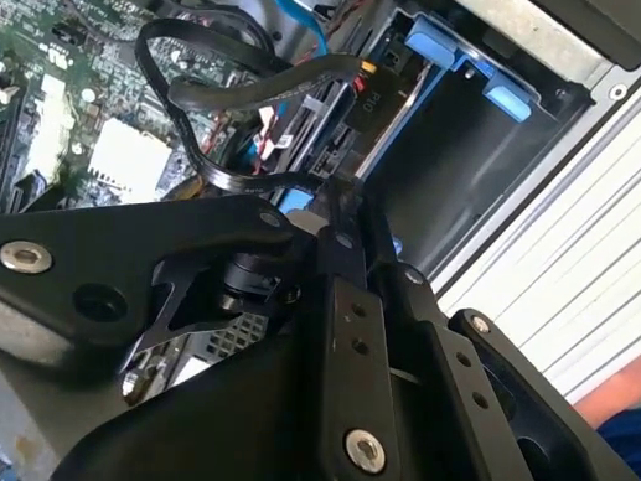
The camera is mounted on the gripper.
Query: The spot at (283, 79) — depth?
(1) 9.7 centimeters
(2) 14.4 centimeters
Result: 2
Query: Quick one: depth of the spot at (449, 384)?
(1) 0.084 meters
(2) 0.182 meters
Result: 1
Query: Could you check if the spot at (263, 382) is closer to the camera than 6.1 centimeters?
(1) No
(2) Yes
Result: 1
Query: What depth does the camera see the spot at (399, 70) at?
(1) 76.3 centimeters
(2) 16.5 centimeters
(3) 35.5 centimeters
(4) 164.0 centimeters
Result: 2
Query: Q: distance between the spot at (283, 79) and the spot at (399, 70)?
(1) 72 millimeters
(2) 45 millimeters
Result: 2
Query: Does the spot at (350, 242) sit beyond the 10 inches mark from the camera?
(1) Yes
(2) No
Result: 2
